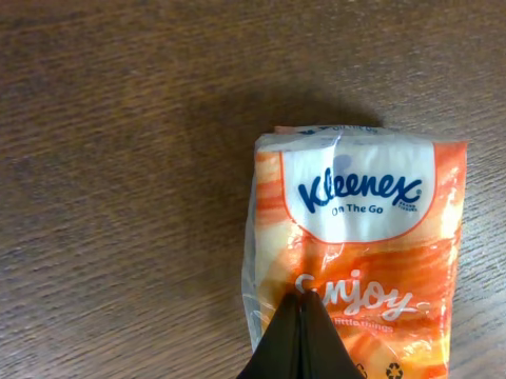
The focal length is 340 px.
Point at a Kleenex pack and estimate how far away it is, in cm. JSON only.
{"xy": [361, 232], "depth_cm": 8.5}
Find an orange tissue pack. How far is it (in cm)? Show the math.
Location: (355, 253)
Endpoints: (246, 241), (458, 261)
Apparent span = sqrt((458 - 246)^2 + (261 - 241)^2) = 213 px
Physical span ≈ 5.5 cm
Depth = focal length * physical span / apparent span = 340 * 5.5 / 213 = 8.8 cm
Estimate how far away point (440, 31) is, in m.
0.109
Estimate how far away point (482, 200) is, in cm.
12.9
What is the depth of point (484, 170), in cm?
12.6
